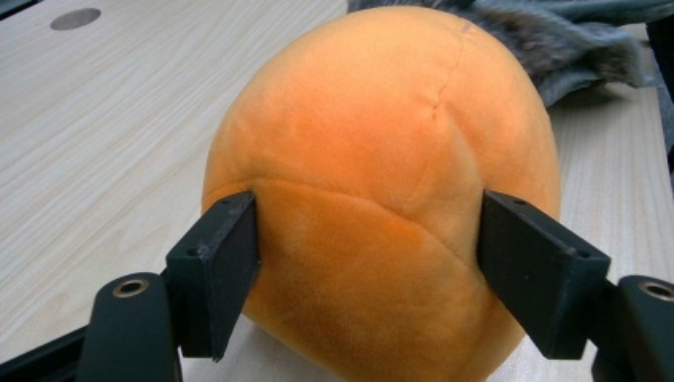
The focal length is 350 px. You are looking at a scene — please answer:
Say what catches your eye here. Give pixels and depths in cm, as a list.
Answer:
- ball [382,183]: 8.1 cm

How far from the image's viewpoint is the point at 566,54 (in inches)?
7.03

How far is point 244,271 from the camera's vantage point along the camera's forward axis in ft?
0.262

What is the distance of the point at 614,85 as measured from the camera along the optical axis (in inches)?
9.18

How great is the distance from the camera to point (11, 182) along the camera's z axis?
0.216 metres

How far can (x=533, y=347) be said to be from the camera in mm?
136

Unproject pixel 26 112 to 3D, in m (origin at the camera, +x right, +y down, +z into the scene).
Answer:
(-0.238, -0.060, 0.262)

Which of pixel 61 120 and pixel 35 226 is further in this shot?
pixel 61 120

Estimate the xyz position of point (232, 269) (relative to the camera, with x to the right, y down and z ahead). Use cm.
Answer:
(-2.2, 1.7, 7.3)

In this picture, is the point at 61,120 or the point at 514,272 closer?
the point at 514,272

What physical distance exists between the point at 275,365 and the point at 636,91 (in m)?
0.278

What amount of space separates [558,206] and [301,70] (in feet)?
0.275

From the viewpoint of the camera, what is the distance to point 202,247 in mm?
64

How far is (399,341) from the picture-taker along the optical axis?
0.086 m

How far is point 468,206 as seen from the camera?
0.085m

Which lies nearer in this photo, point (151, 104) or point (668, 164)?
point (668, 164)

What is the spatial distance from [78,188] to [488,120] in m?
0.231

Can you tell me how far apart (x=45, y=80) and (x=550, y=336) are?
38.4 centimetres
